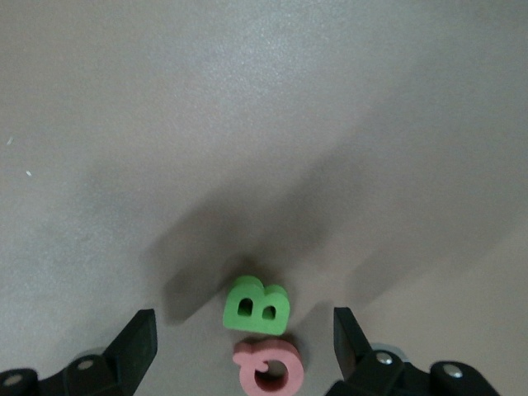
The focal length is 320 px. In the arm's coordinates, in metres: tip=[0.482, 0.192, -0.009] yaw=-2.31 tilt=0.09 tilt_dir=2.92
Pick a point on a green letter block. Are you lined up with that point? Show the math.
Green letter block: pixel (257, 308)
Going straight down, the gripper lands at: (244, 315)
Gap right in the picture ≈ 0.007 m
Gap up in the picture ≈ 0.010 m
Picture right, in the arm's axes = (cos(yaw), sin(yaw)) = (cos(-2.31), sin(-2.31)) = (-0.674, -0.739)
Picture up, in the arm's axes = (-sin(yaw), cos(yaw)) = (0.739, -0.674)
Move = gap right × picture right + gap up × picture up = 0.007 × (-0.674, -0.739) + 0.010 × (0.739, -0.674) = (0.003, -0.012) m
New position = tip + move = (0.482, 0.192) + (0.003, -0.012) = (0.485, 0.180) m
Length of the move = √(0.003² + (-0.012)²) = 0.012 m
Lined up (within 0.02 m)? 0.012 < 0.02, so yes
